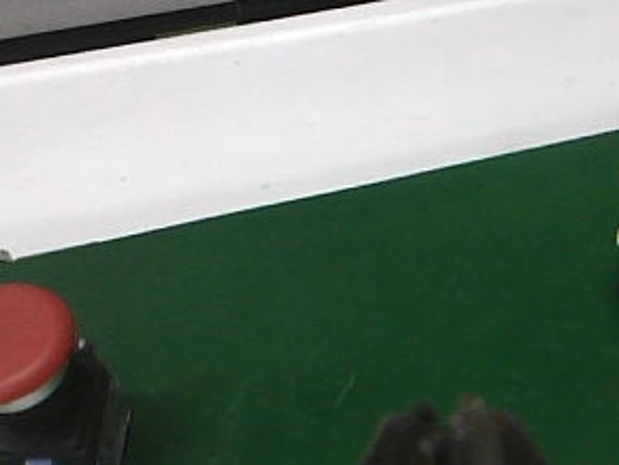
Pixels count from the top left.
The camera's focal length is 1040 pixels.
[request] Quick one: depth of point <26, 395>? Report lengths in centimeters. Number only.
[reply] 29.9
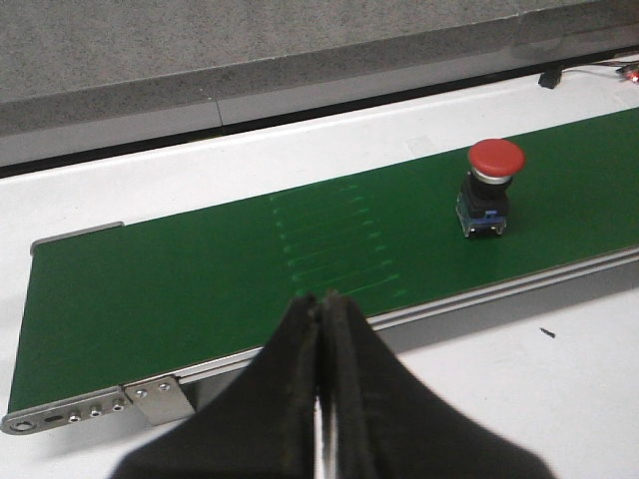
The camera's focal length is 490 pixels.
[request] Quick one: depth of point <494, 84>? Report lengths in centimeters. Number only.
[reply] 65.3
